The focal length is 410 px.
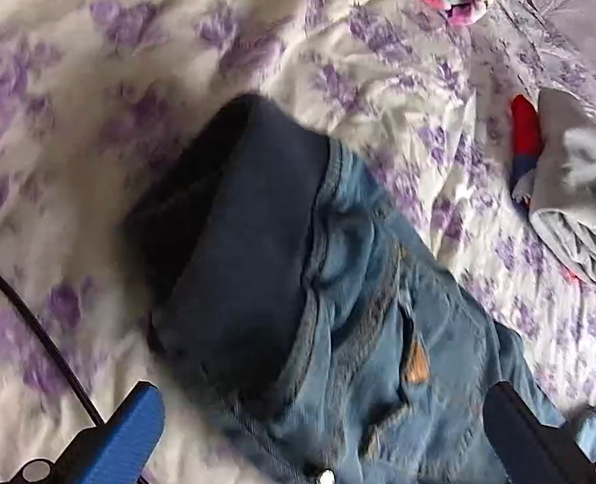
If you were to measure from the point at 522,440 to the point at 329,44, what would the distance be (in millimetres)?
306

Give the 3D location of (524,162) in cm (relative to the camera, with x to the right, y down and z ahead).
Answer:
(29.0, -10.9, 46.1)

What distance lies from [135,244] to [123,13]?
143 millimetres

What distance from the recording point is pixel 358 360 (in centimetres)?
17.3

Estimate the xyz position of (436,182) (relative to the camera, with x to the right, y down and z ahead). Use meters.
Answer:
(0.120, -0.053, 0.338)

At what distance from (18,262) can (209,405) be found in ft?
0.34

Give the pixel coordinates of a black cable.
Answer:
(15, 299)

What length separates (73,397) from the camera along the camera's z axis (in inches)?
5.36

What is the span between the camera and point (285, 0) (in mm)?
274

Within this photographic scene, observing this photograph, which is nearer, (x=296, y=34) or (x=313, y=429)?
(x=313, y=429)

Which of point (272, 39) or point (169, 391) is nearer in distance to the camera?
point (169, 391)

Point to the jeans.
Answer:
[366, 358]

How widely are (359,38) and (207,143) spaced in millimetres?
223

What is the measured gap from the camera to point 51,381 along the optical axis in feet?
0.43

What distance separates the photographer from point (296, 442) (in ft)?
0.51

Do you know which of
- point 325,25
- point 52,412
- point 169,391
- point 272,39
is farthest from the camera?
point 325,25

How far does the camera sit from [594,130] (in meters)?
0.44

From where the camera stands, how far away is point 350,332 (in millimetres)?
174

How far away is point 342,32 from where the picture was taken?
12.33 inches
